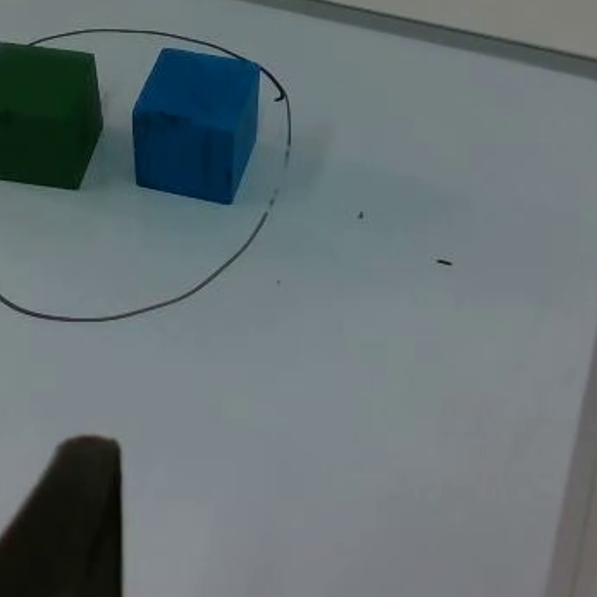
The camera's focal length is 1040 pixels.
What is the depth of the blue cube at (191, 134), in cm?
50.2
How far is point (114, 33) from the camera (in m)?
0.605
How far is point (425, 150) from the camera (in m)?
0.531
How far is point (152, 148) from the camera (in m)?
0.496
